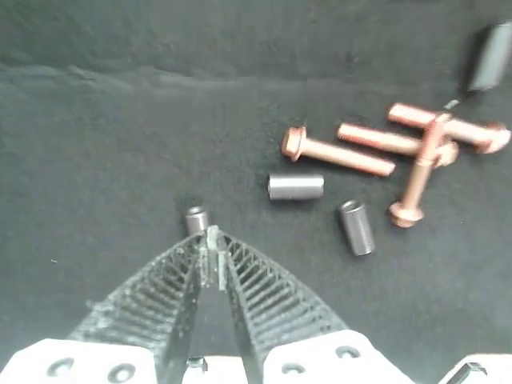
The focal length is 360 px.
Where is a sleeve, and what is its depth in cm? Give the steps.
Pixel: (196, 220)
Edge pixels: (184, 221), (208, 219)
Apparent size = √((208 - 184)² + (221 - 219)²) = 24 px
True size ≈ 1.5 cm
Depth = focal length × true size / apparent size = 360 × 1.5 / 24 = 22.5 cm
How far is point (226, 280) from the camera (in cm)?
11.7
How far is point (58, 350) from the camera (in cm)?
7.3
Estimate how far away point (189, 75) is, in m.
0.217
